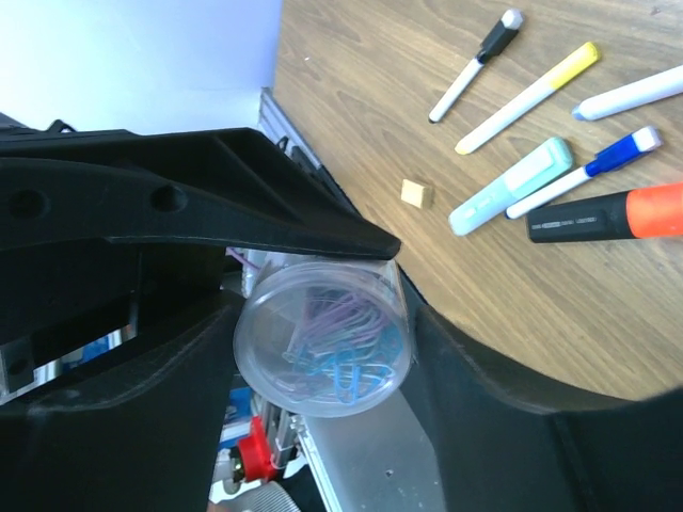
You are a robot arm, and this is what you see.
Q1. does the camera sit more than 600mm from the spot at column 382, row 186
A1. No

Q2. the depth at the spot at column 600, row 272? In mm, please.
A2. Around 266mm

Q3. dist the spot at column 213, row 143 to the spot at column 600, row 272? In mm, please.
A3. Around 246mm

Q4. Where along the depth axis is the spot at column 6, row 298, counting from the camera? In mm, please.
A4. Around 116mm

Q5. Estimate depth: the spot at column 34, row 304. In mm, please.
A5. Around 124mm

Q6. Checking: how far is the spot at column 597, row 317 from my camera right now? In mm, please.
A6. Around 272mm

